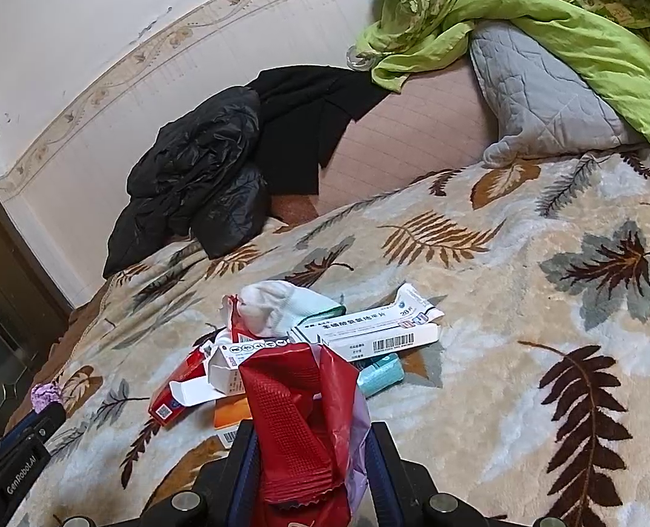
Q1. Roughly how far is point 587,506 from point 427,130 in the actual scene? (Unit: centimeters)
A1. 65.5

Q2. What's the depth to point 473,443? (Unit: centimeters)
A2. 19.2

Q3. Of point 102,138 and point 223,212, which is a longer way from the camera?
A3. point 102,138

Q4. checking depth order, point 587,506 or point 427,130 nearer the camera?
A4. point 587,506

Q5. So how far away from us is point 149,222 in this picture? (Unit: centimeters)
A5. 74.8

